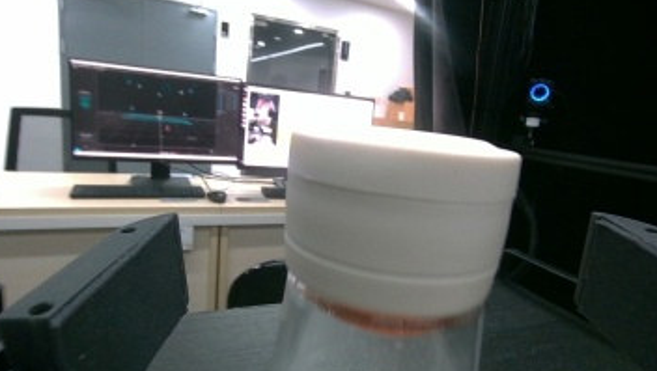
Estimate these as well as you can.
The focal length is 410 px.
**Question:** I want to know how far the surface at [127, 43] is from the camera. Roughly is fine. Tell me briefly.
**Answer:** Roughly 3.2 m from the viewpoint.

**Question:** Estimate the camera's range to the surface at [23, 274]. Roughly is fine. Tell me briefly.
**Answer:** Depth: 1.1 m.

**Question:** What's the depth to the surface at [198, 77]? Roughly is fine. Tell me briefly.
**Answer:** Close to 1.6 m.

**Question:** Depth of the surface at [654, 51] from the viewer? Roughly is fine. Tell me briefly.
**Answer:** 1.1 m from the camera.

